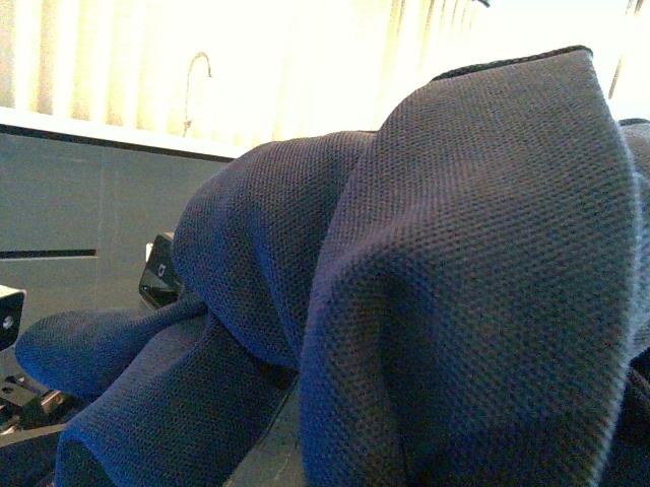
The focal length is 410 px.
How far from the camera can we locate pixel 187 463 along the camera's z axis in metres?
0.07

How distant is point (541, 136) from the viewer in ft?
0.21

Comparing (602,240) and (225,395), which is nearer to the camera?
(602,240)

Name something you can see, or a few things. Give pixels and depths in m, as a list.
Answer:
- clothes [447, 284]: 0.057 m

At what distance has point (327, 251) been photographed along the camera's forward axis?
6.4cm

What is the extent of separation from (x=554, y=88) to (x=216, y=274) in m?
0.07

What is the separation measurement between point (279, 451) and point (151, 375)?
1.30 inches

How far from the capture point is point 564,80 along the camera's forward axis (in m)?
0.07

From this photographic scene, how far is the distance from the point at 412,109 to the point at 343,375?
47mm

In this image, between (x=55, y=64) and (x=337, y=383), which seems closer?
(x=337, y=383)

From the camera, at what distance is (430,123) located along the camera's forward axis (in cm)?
6.9

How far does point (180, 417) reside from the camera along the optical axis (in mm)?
76

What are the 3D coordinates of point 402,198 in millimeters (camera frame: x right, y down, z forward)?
(12, -8, 64)

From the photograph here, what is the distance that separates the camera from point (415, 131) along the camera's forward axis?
0.07 metres

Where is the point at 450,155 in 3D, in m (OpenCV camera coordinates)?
(0.020, -0.015, 0.065)

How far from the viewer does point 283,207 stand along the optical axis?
0.243ft

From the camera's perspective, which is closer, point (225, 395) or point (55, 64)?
point (225, 395)
